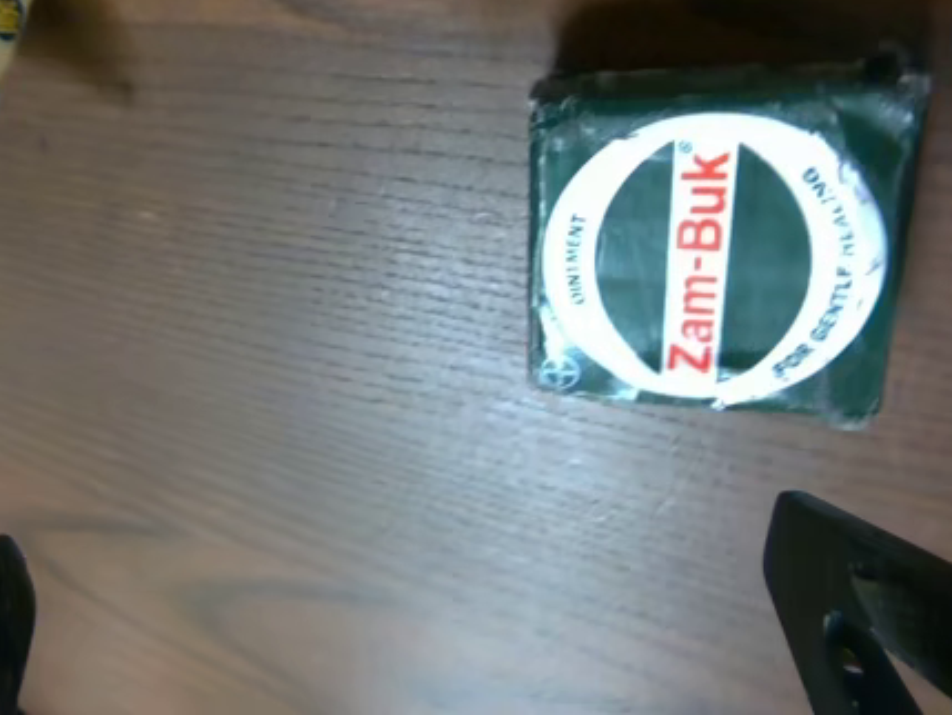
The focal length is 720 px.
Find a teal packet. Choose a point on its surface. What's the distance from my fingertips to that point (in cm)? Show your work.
Where the fingertips would meet: at (373, 576), depth ≈ 9.5 cm
Teal packet: at (724, 178), depth ≈ 12.1 cm
Ahead = object depth - fingertip depth = 12.1 - 9.5 = 2.6 cm
Right of the fingertips ≈ 5.9 cm
Down from the fingertips ≈ -5.7 cm
Straight-line distance = √(ahead² + right² + down²) = √(2.6² + 5.9² + (-5.7)²) = 8.6 cm
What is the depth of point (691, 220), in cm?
12.6
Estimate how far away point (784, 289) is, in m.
0.125
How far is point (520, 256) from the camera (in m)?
0.167
